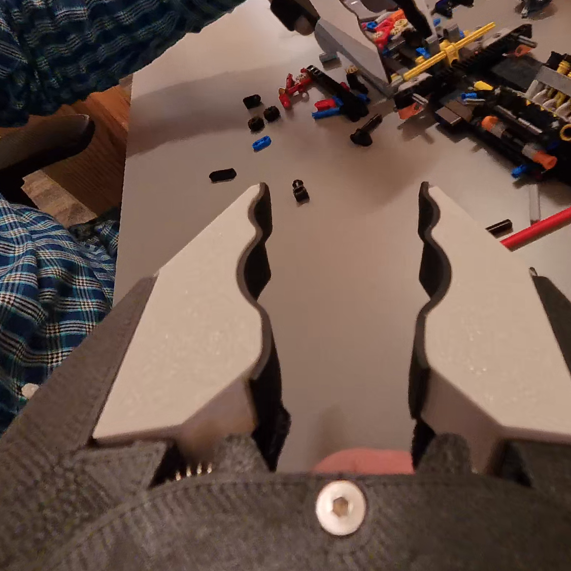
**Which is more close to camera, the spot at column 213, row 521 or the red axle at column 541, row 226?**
spot at column 213, row 521

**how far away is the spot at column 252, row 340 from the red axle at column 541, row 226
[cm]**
15.9

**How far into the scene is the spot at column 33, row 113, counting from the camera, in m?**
0.437

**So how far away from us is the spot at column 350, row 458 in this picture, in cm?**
17.0

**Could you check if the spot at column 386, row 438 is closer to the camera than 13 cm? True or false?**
false

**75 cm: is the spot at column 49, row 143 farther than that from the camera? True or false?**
false

